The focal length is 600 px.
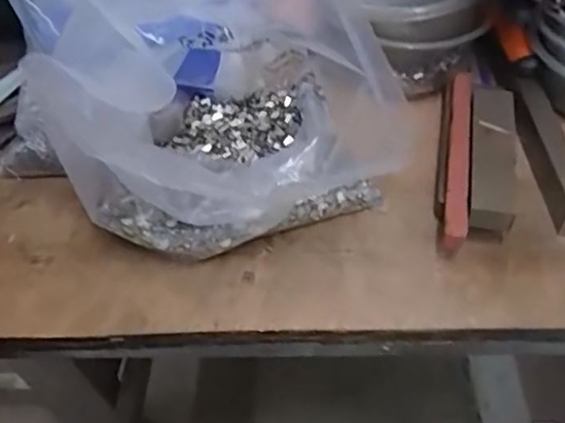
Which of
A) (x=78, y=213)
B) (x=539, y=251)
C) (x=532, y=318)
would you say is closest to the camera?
(x=532, y=318)

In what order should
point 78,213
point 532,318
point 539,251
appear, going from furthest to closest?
1. point 78,213
2. point 539,251
3. point 532,318

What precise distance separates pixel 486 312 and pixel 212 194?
6.47 inches

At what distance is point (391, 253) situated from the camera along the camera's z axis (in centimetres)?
34.3

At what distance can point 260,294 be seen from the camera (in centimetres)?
32.9

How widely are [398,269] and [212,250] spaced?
10.5 centimetres

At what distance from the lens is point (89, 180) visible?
0.353 m

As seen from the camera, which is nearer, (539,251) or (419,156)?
(539,251)

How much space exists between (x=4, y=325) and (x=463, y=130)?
29.2 centimetres

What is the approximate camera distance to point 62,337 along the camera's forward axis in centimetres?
31.4

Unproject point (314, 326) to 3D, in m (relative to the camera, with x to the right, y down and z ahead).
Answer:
(0.017, 0.060, 0.314)

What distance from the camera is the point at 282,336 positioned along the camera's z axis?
31.6 cm

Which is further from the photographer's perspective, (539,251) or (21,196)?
(21,196)

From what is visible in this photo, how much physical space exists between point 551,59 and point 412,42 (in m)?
0.091

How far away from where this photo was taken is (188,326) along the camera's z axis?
0.317m

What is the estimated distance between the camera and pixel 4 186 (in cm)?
39.4

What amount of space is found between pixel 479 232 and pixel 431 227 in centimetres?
2.8

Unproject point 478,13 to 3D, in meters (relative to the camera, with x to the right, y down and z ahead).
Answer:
(0.124, -0.125, 0.375)

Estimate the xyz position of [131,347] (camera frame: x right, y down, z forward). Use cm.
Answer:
(-8.1, 7.3, 32.2)

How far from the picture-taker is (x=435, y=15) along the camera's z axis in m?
0.371

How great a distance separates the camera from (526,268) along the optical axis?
333 mm

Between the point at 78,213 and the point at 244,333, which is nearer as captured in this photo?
the point at 244,333
